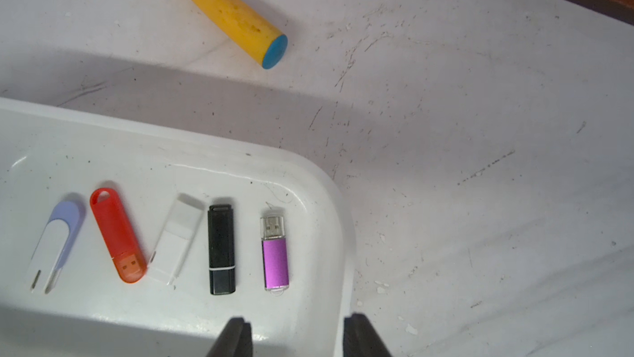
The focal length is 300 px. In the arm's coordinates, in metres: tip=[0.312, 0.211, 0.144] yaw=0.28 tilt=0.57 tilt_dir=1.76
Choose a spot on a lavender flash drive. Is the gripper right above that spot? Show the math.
Lavender flash drive: at (275, 260)
Going straight down, the gripper lands at: (287, 255)
Gap right in the image ≈ -0.008 m
Gap up in the image ≈ -0.003 m
Image right, in the arm's axes = (cos(yaw), sin(yaw)) = (cos(0.28), sin(0.28)) = (0.961, 0.276)
Image up, in the arm's axes = (-sin(yaw), cos(yaw)) = (-0.276, 0.961)
Move = gap right × image right + gap up × image up = -0.008 × (0.961, 0.276) + (-0.003) × (-0.276, 0.961) = (-0.007, -0.005) m
New position = tip + move = (0.312, 0.211) + (-0.007, -0.005) = (0.305, 0.206) m
Length of the move = √((-0.007)² + (-0.005)²) = 0.009 m
Lined up (within 0.02 m)? 0.009 < 0.02, so yes
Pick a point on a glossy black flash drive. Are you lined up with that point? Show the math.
Glossy black flash drive: at (221, 223)
Going straight down, the gripper lands at: (287, 255)
Gap right in the image ≈ -0.047 m
Gap up in the image ≈ 0.022 m
Image right, in the arm's axes = (cos(yaw), sin(yaw)) = (cos(0.28), sin(0.28)) = (0.961, 0.276)
Image up, in the arm's axes = (-sin(yaw), cos(yaw)) = (-0.276, 0.961)
Move = gap right × image right + gap up × image up = -0.047 × (0.961, 0.276) + 0.022 × (-0.276, 0.961) = (-0.051, 0.008) m
New position = tip + move = (0.312, 0.211) + (-0.051, 0.008) = (0.261, 0.219) m
Length of the move = √((-0.051)² + 0.008²) = 0.052 m
Lined up (within 0.02 m)? 0.052 ≥ 0.02, so no
